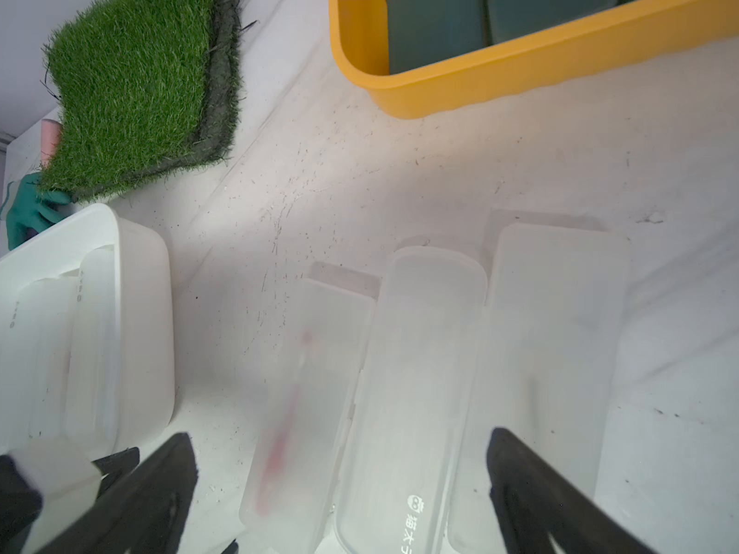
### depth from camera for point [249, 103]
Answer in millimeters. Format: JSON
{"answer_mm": 334}

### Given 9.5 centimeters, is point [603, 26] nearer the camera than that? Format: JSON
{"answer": false}

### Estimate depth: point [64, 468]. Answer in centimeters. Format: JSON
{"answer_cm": 10.9}

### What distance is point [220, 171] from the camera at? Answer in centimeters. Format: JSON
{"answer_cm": 33.8}

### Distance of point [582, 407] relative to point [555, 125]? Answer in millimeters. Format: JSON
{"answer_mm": 175}

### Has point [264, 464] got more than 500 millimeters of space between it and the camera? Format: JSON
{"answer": false}

